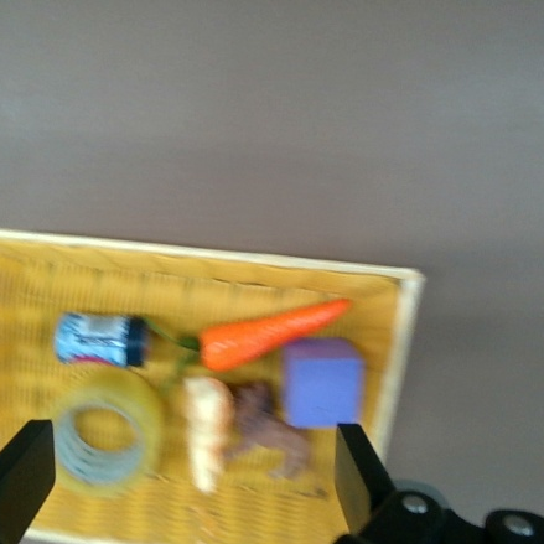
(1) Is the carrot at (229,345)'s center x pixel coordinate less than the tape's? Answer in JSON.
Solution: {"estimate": "no"}
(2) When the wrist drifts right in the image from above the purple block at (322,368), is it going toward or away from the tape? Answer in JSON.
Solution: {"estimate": "away from"}
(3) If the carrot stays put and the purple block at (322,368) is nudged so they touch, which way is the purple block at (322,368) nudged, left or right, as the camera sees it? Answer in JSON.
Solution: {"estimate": "left"}
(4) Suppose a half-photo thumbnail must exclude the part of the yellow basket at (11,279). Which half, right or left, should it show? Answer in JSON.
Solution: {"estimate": "right"}
